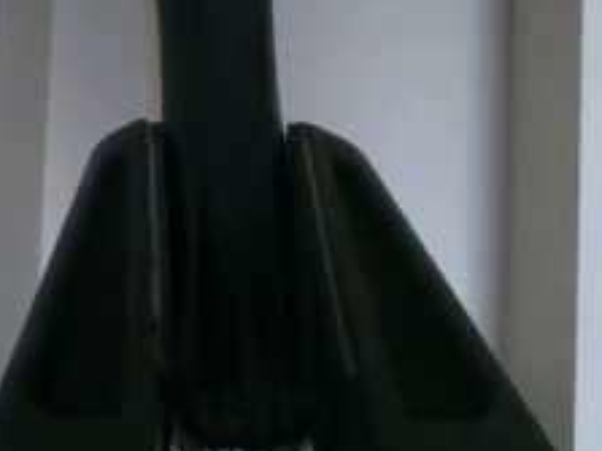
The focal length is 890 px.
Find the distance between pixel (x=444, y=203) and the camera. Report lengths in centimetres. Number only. 65.6
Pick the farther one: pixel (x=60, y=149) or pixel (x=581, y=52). pixel (x=60, y=149)
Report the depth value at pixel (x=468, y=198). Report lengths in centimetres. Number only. 65.7
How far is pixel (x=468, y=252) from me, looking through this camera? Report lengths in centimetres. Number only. 66.0
